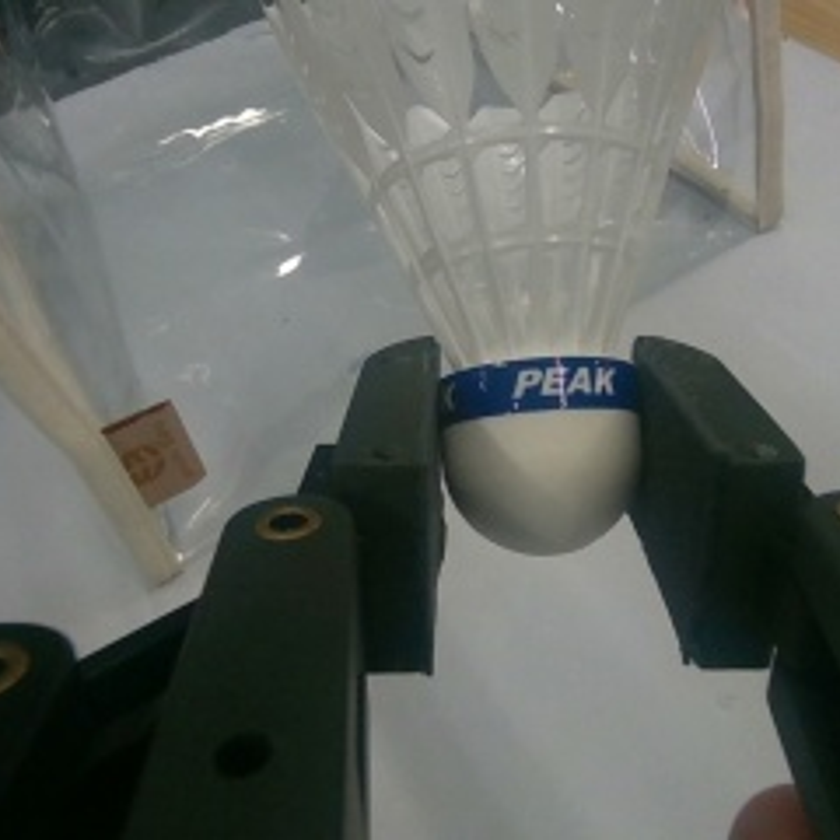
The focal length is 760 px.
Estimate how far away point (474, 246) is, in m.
0.097
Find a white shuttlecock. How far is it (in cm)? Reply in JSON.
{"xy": [502, 106], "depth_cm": 9.1}
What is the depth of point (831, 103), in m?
0.324
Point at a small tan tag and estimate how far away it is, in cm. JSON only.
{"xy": [152, 442], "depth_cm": 18.9}
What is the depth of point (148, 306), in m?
0.290
